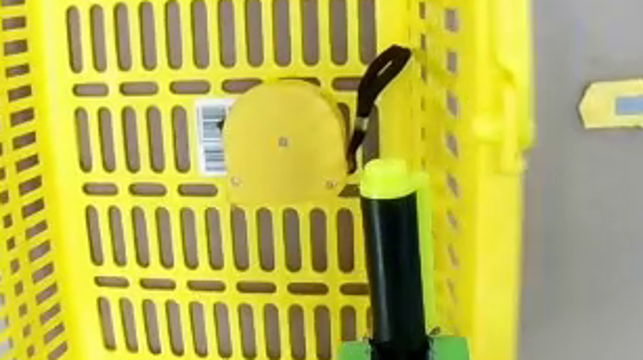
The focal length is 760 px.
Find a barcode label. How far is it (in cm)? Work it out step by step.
Pixel: (212, 111)
Endpoints: (214, 101), (214, 174)
Size in the image = 174 − 101 = 73 px
True size ≈ 3.7 cm
Distance = focal length × true size / size in the image = 760 × 3.7 / 73 = 38.5 cm
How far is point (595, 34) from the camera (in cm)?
35.2
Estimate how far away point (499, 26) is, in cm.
16.9
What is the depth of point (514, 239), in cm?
18.8
